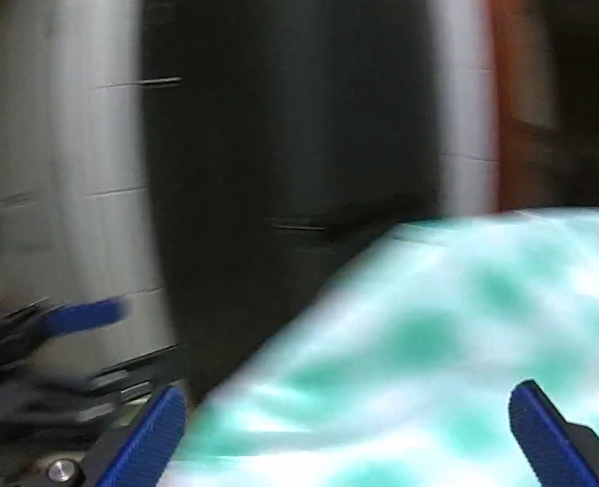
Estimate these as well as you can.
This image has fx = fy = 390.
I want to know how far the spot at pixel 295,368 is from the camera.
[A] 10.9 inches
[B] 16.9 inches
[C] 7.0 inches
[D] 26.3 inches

[B]

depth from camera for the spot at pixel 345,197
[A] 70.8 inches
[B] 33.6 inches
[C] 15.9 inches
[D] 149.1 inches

[B]

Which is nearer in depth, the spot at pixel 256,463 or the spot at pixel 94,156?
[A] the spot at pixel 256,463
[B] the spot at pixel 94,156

[A]

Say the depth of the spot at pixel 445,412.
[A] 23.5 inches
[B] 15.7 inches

[B]

